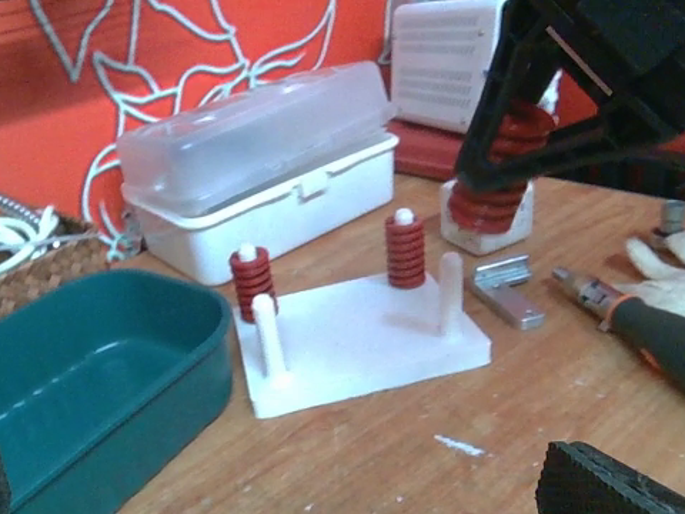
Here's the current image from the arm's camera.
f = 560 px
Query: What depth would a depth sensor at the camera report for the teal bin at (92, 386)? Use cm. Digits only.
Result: 40.6
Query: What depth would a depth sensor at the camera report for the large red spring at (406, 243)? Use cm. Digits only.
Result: 41.7
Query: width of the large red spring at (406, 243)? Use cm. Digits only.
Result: 2.8
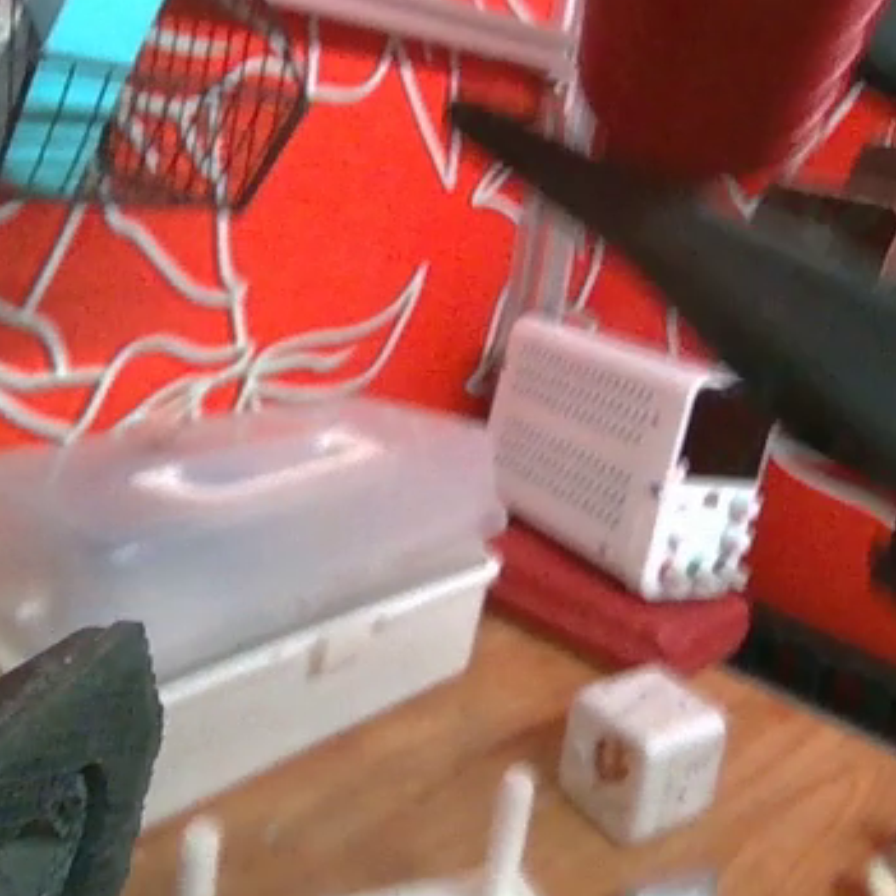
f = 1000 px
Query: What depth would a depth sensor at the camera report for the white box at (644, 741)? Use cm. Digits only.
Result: 45.9
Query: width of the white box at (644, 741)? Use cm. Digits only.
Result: 8.4
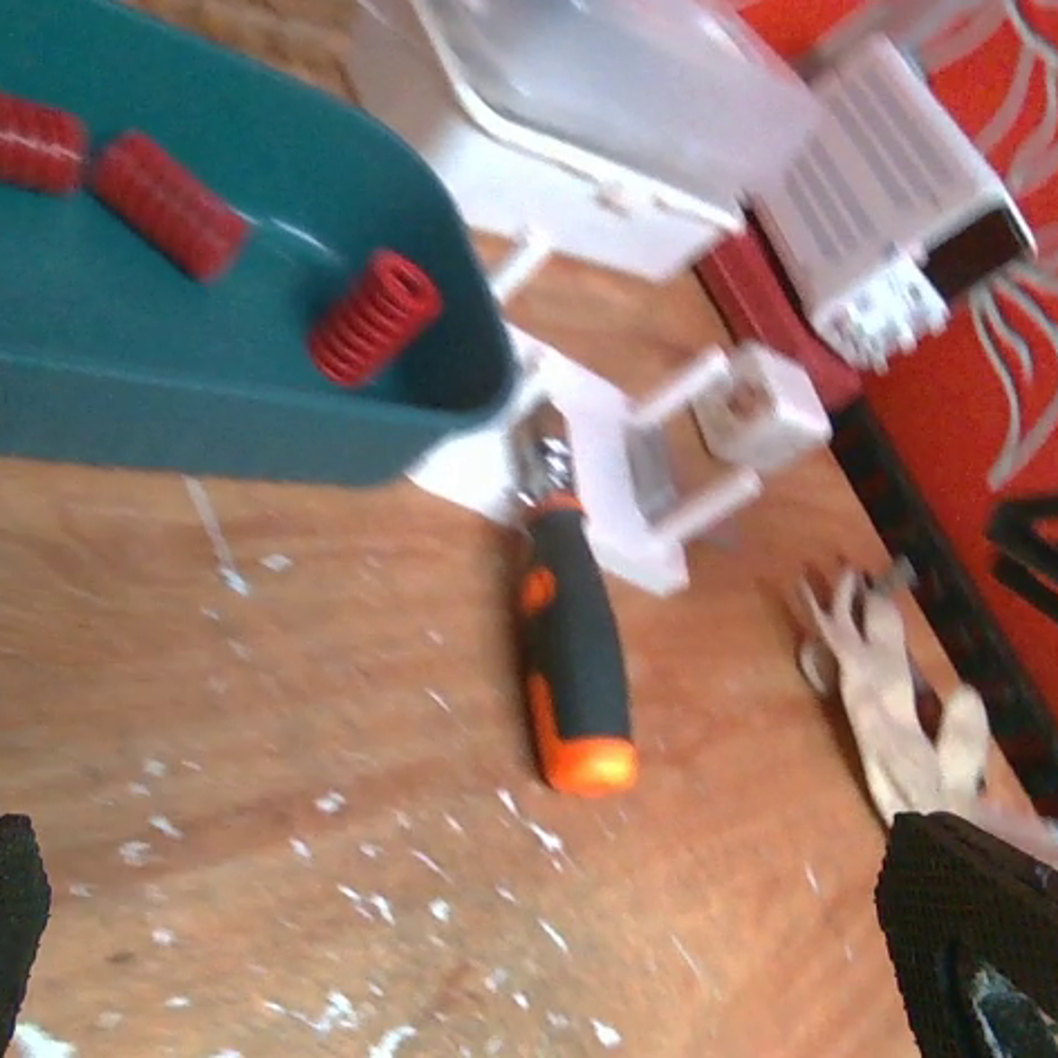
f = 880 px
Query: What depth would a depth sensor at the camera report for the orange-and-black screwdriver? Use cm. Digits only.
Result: 32.7
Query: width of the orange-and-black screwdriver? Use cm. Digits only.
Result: 3.6
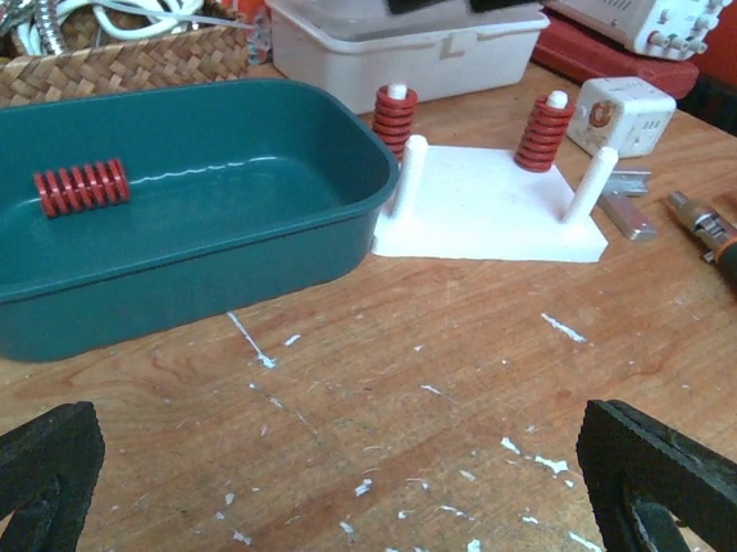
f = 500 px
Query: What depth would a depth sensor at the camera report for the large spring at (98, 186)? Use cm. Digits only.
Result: 31.7
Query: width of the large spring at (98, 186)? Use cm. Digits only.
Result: 2.8
